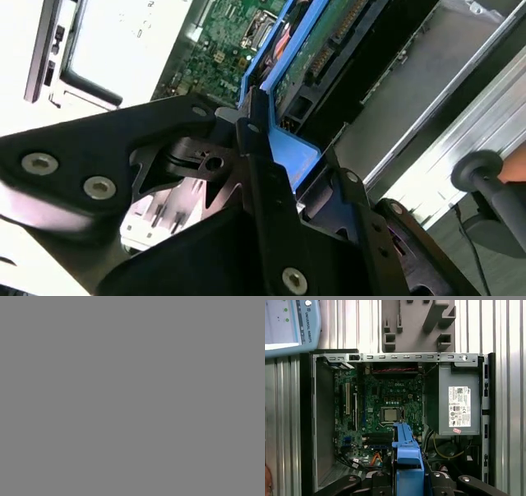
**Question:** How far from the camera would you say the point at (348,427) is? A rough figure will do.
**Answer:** 446 mm

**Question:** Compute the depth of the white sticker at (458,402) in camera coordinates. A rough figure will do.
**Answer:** 308 mm

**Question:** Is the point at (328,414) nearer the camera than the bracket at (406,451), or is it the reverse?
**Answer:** The bracket at (406,451)

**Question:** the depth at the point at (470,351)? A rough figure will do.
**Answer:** 463 mm

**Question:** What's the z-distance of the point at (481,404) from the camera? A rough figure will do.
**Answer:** 303 mm

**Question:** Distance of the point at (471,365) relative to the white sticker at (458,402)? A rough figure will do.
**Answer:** 72 mm

